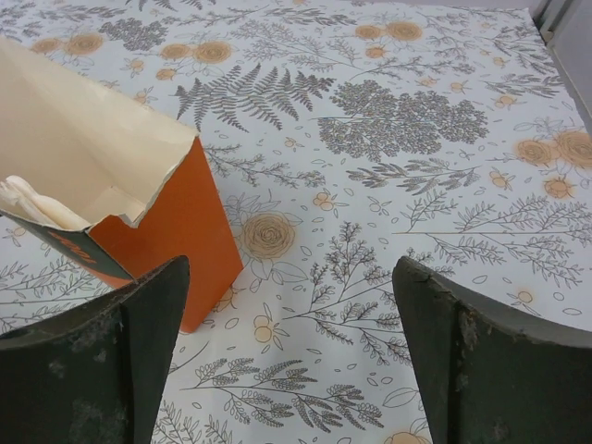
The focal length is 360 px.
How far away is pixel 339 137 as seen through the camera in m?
0.319

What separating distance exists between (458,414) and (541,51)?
0.437 metres

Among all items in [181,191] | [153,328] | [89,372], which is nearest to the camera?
[89,372]

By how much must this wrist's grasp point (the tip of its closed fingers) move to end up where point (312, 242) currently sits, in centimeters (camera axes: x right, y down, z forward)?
(1.5, -0.4, 11.2)

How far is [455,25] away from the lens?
0.414 meters

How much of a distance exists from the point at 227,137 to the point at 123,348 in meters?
0.250

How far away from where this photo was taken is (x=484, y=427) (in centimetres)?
8.2

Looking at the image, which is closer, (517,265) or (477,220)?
(517,265)

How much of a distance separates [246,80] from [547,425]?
0.359 m

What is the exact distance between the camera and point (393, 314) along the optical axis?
23.3 cm

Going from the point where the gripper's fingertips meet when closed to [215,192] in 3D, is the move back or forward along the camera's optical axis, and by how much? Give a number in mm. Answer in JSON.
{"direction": "forward", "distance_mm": 19}

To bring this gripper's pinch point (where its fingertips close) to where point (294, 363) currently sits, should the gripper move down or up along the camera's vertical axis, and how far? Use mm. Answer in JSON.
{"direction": "down", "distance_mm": 67}

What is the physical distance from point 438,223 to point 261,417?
18.0cm

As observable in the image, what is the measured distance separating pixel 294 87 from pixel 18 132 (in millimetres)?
235

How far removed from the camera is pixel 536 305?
235 mm

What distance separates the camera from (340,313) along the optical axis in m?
0.234

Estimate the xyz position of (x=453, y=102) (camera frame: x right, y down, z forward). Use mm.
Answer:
(152, -115, 343)

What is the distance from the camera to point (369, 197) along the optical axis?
11.16 inches

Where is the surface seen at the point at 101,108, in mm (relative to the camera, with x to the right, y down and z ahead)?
(-87, -51, 161)

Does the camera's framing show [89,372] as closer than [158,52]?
Yes

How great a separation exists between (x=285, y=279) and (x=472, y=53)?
32.7 cm

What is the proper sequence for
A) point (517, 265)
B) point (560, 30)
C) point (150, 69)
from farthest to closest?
point (560, 30), point (150, 69), point (517, 265)

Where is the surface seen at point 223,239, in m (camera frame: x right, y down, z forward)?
(-0.039, 0.009, 0.200)

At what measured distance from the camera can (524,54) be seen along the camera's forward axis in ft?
1.260

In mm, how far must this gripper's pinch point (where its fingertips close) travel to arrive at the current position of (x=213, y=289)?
89

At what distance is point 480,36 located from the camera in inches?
15.79

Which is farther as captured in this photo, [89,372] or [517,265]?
[517,265]
